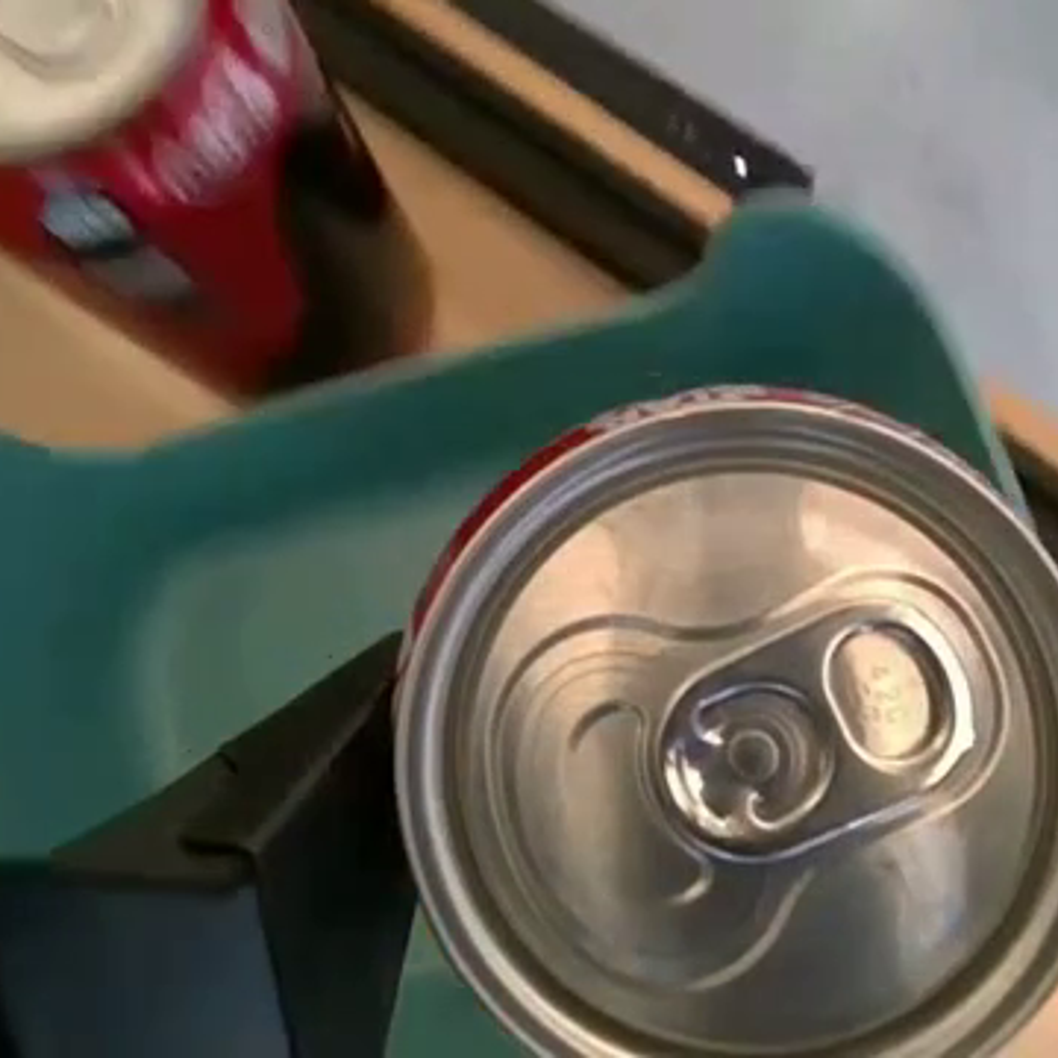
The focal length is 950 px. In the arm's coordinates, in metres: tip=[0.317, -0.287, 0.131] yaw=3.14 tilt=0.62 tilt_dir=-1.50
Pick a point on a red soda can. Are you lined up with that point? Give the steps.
Red soda can: at (747, 733)
Where the gripper would land if lowered straight down: (752, 693)
Gap right in the picture ~ -0.002 m
Gap up in the picture ~ -0.006 m
Picture right, in the arm's axes = (cos(yaw), sin(yaw)) = (cos(3.14), sin(3.14)) = (-1.000, 0.002)
Picture up, in the arm's axes = (-sin(yaw), cos(yaw)) = (-0.002, -1.000)
Move = gap right * picture right + gap up * picture up = -0.002 * (-1.000, 0.002) + (-0.006) * (-0.002, -1.000) = (0.002, 0.006) m
Goal = tip + move = (0.317, -0.287) + (0.002, 0.006) = (0.319, -0.281) m
Length of the move = sqrt(0.002**2 + 0.006**2) = 0.006 m
Lined up (within 0.02 m)? 0.006 < 0.02, so yes
